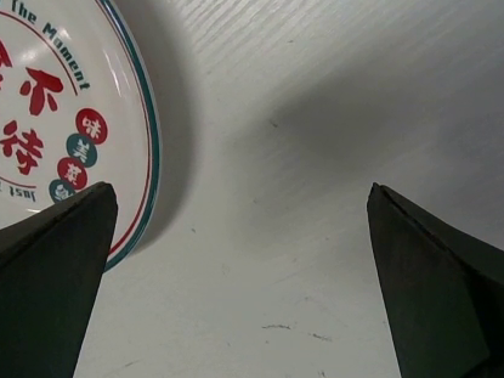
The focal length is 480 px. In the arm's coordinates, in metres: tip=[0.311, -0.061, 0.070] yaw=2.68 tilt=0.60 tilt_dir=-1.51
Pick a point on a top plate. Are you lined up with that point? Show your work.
Top plate: pixel (13, 96)
Going straight down, the gripper lands at: (295, 129)
Gap right in the picture ≈ -0.149 m
Gap up in the picture ≈ 0.002 m
Picture right, in the arm's axes = (cos(yaw), sin(yaw)) = (cos(2.68), sin(2.68)) = (-0.895, 0.445)
Picture up, in the arm's axes = (-sin(yaw), cos(yaw)) = (-0.445, -0.895)
Move = gap right × picture right + gap up × picture up = -0.149 × (-0.895, 0.445) + 0.002 × (-0.445, -0.895) = (0.132, -0.068) m
New position = tip + move = (0.311, -0.061) + (0.132, -0.068) = (0.443, -0.129) m
Distance to move = √(0.132² + (-0.068)²) = 0.148 m
Lined up (within 0.02 m)? 0.148 ≥ 0.02, so no
